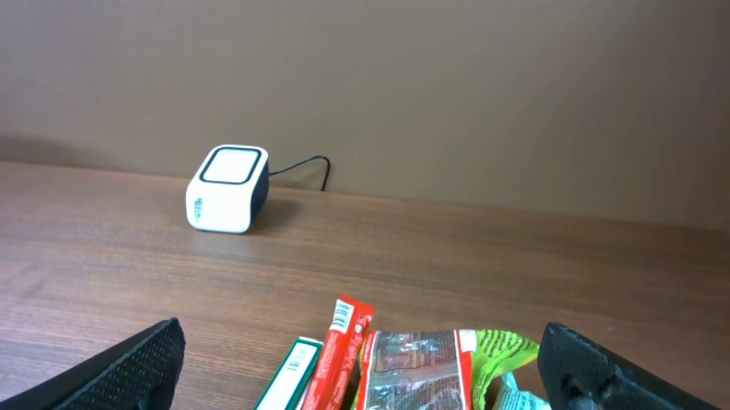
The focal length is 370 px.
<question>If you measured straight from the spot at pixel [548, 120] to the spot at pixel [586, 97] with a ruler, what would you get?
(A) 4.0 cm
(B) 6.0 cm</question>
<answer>B</answer>
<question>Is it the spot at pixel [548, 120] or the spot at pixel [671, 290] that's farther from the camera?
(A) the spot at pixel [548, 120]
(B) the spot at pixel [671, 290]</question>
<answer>A</answer>
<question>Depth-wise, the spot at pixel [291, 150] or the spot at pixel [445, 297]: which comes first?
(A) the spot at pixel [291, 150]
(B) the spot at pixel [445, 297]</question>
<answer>B</answer>
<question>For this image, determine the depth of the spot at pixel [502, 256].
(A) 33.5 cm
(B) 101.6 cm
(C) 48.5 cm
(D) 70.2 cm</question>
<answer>C</answer>
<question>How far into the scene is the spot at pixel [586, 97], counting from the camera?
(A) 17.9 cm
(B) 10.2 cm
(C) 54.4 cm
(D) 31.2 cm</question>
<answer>C</answer>
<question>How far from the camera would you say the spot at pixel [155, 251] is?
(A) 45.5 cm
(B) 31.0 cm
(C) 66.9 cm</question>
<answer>A</answer>
